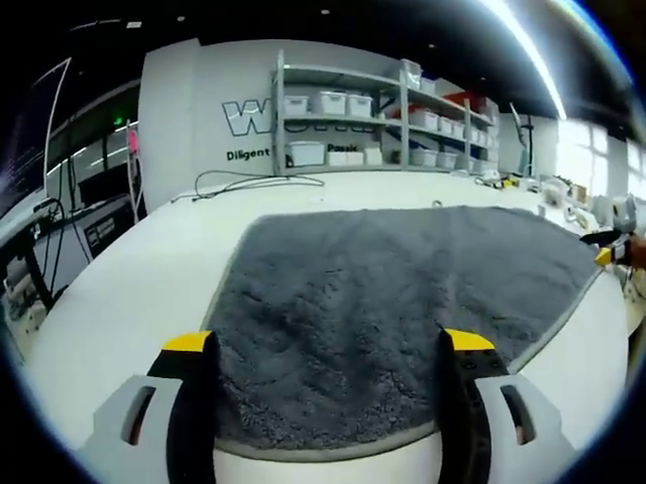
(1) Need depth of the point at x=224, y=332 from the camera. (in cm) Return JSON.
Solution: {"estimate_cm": 11.9}
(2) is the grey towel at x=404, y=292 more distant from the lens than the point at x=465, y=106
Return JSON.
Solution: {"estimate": false}
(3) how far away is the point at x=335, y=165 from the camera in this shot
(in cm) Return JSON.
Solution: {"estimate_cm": 236.0}
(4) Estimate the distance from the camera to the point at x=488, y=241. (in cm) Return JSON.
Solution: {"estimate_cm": 23.8}
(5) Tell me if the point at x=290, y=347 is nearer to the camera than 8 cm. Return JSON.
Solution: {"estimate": false}
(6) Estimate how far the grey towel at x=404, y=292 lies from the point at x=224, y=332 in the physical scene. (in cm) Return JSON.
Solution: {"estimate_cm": 13.3}
